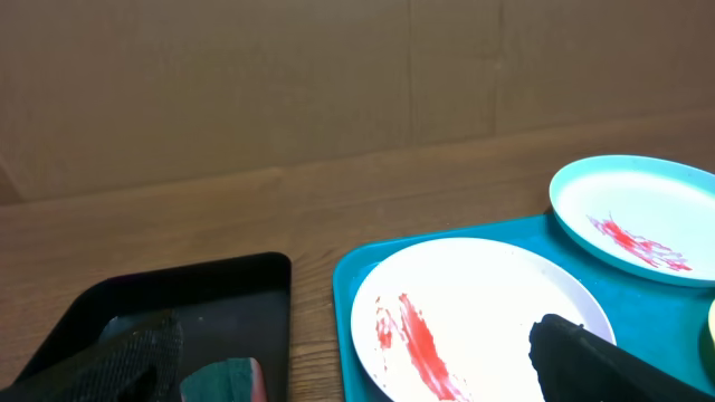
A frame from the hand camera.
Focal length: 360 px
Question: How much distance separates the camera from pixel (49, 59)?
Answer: It's 50.7 cm away.

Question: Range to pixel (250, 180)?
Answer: It's about 57.8 cm away.

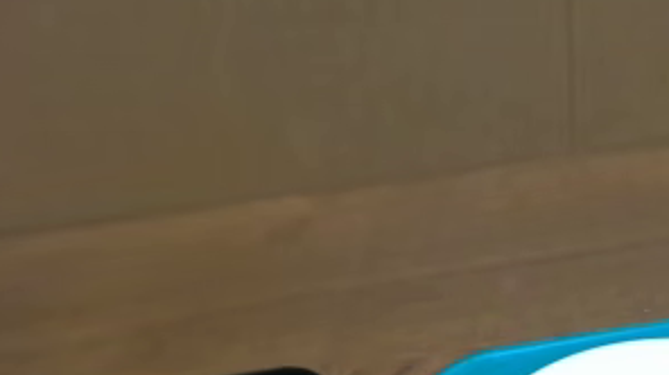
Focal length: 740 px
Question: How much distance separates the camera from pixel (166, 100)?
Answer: It's 61.4 cm away.

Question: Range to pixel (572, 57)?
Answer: It's about 58.2 cm away.

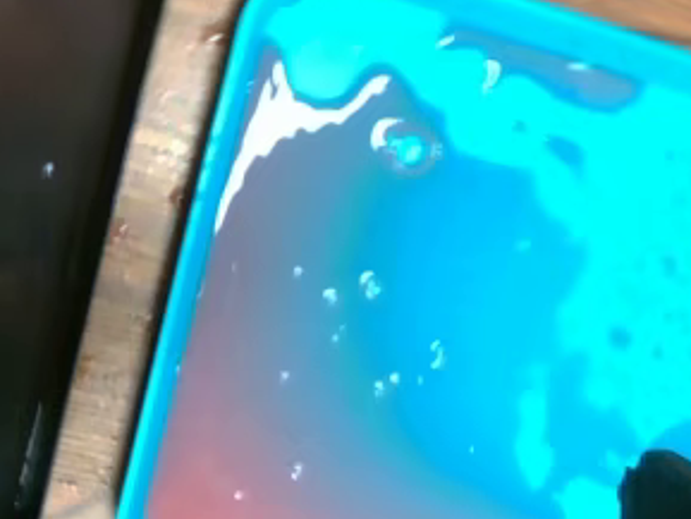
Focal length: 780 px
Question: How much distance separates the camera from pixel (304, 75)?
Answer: It's 33.5 cm away.

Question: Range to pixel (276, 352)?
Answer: It's about 34.9 cm away.

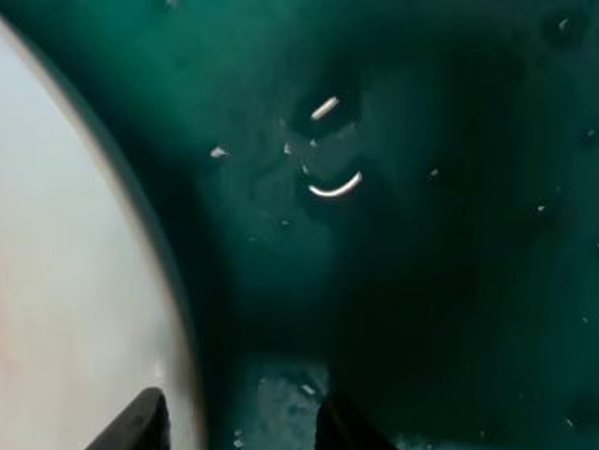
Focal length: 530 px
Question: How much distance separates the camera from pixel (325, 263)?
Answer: It's 9.8 cm away.

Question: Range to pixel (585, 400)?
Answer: It's about 9.5 cm away.

